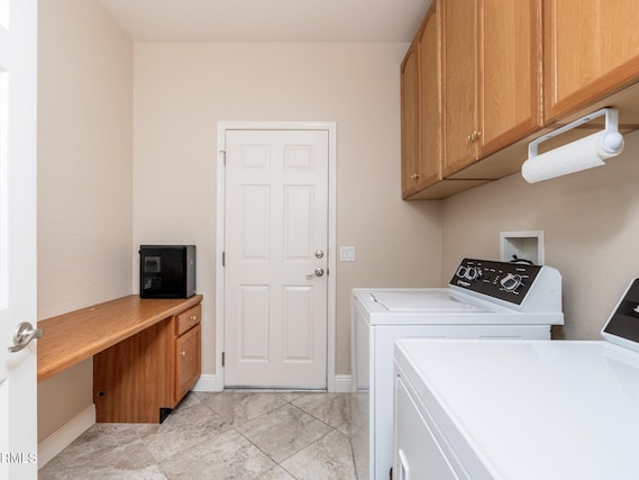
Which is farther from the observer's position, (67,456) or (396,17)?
(396,17)

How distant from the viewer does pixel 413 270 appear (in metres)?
2.49

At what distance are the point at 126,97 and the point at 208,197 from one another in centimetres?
97

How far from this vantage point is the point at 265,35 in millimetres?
2345

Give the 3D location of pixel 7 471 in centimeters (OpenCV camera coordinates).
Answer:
(-86, 64, 83)

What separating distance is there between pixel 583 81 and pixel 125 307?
242 cm

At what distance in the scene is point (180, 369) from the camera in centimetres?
204

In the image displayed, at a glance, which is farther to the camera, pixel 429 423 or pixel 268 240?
pixel 268 240

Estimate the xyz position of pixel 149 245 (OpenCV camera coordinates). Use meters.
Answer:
(-1.26, 0.04, 2.26)

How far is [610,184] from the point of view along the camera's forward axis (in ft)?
3.44

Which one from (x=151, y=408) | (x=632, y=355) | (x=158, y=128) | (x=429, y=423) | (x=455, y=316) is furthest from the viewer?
(x=158, y=128)

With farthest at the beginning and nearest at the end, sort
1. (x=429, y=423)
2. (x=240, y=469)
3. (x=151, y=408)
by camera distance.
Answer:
(x=151, y=408)
(x=240, y=469)
(x=429, y=423)

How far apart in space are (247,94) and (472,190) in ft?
6.03

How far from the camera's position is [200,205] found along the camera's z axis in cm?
244

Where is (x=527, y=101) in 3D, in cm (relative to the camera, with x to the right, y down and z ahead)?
(65, -43, 96)

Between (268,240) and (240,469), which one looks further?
(268,240)

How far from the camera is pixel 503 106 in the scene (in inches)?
42.6

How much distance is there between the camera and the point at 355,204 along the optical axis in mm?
2479

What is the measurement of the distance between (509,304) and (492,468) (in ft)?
3.24

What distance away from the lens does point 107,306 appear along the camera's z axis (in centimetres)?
199

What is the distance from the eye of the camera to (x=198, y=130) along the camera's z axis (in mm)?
2439

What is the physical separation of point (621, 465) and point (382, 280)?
207 centimetres

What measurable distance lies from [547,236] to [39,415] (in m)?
2.66
